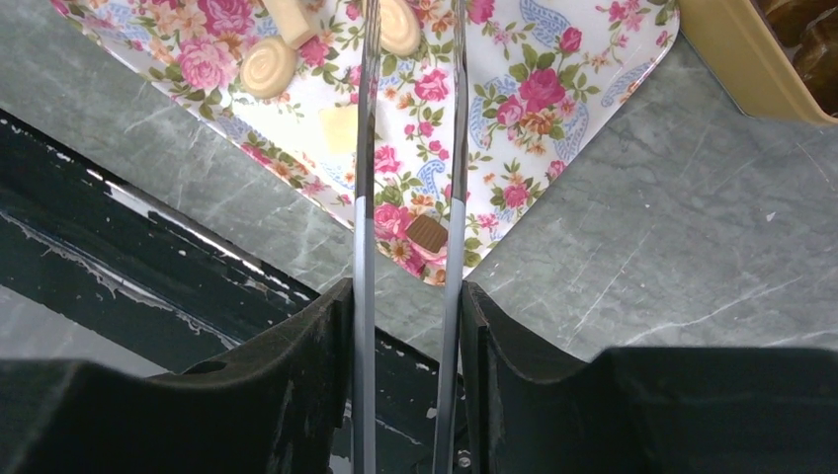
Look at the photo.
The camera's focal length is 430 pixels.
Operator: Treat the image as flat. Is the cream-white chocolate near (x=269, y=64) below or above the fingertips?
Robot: In the image, the cream-white chocolate near (x=269, y=64) is above the fingertips.
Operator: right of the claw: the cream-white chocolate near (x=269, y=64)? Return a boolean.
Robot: False
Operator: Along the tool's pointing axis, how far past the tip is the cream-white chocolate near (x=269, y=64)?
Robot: Roughly 0.148 metres ahead of the tips.
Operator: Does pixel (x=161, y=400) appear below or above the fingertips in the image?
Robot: Pixel (x=161, y=400) appears below the fingertips in the image.
